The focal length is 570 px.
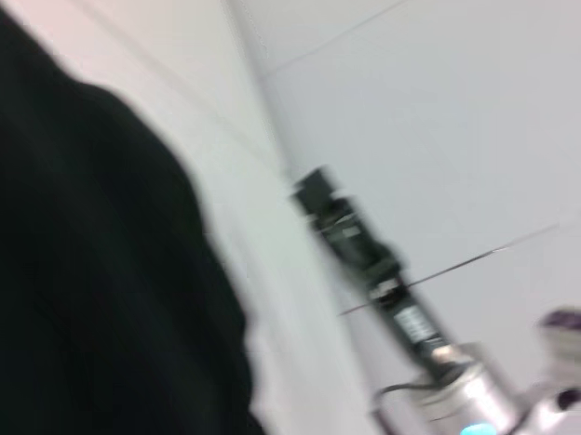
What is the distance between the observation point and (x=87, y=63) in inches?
12.80

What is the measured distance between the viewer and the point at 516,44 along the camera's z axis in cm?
65.8

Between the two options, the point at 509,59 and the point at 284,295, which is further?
the point at 509,59

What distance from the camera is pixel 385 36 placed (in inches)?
27.95

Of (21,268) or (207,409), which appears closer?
(21,268)

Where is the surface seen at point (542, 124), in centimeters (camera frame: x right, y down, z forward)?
(28.0, -10.4, 64.1)

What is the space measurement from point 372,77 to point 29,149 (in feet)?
1.765

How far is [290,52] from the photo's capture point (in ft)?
2.465

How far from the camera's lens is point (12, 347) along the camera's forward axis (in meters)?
0.188

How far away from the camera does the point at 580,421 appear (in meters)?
0.607

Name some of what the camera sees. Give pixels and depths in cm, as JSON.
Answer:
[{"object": "shirt", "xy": [87, 275], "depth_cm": 23.7}]

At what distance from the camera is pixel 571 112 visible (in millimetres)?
633

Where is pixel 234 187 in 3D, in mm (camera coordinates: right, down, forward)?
(-47, -25, 475)

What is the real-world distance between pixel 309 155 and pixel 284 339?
34.0 centimetres

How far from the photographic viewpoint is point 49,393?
194 millimetres

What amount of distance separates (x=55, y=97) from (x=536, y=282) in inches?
21.07

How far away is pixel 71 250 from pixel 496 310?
521mm

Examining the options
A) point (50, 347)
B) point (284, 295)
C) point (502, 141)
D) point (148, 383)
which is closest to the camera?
point (50, 347)
